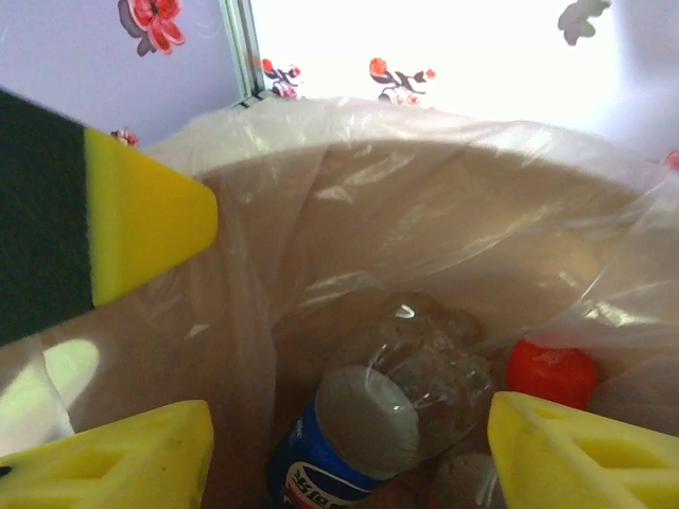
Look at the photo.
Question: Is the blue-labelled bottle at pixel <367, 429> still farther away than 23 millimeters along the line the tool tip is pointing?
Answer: Yes

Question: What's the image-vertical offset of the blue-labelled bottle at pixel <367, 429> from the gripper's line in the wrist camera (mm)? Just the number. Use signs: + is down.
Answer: 58

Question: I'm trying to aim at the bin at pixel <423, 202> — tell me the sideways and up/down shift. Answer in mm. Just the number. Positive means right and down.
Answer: 26, -30

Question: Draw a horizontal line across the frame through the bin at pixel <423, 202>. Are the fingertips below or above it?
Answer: Below

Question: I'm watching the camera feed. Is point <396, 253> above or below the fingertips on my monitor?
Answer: Above

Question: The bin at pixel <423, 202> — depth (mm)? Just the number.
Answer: 140

